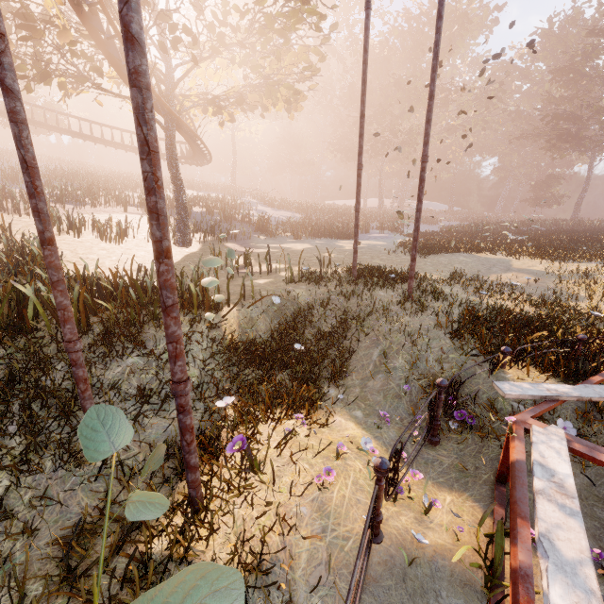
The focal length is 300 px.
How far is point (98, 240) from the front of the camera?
15430 mm

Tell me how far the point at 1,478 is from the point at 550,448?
667 cm

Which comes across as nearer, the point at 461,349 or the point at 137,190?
the point at 461,349

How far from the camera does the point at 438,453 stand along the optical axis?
490cm

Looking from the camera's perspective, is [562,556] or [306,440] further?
[306,440]

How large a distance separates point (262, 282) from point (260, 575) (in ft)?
28.8

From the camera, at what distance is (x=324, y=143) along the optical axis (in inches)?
2333

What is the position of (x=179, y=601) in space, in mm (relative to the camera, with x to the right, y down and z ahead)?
(-488, 1197, 1206)

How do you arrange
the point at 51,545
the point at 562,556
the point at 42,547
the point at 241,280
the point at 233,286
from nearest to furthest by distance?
the point at 562,556 → the point at 51,545 → the point at 42,547 → the point at 233,286 → the point at 241,280

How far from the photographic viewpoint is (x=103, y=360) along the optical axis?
542 centimetres

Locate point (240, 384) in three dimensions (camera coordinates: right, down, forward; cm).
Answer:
(-122, 163, 595)

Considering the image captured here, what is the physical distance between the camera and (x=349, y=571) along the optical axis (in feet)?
10.0

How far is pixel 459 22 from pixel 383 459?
66132 millimetres

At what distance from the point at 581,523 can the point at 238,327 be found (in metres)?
6.64

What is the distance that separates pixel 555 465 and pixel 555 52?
8108 centimetres

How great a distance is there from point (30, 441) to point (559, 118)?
187ft

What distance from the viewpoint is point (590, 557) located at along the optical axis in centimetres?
224

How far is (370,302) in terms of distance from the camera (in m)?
8.77

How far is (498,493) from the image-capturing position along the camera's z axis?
12.8 ft

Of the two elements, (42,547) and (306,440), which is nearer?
(42,547)

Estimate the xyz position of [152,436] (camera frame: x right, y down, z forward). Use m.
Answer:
(-2.41, 2.16, 4.86)

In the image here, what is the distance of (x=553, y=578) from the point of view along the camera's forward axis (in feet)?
6.94

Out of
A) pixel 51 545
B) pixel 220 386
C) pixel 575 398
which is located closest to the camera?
pixel 51 545
